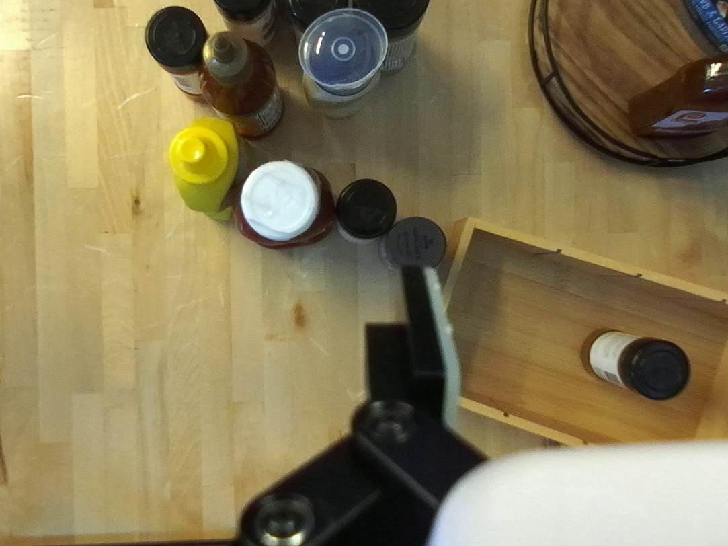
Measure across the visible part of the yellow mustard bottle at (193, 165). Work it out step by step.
True size ≈ 4.4 cm
Opposite edges: (171, 163), (236, 171)
Size in pixels = √((236 − 171)² + (171 − 163)²) = 65 px
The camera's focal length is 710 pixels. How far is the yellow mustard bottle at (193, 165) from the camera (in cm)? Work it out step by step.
Depth = focal length × true size ÷ size in pixels = 710 × 4.4 ÷ 65 = 48.1 cm
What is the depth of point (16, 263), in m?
0.620
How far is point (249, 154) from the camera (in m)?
0.592
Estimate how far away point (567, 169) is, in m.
0.629
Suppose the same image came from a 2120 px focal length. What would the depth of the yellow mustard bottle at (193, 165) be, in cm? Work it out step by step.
Depth = focal length × true size ÷ size in pixels = 2120 × 4.4 ÷ 65 = 143.5 cm
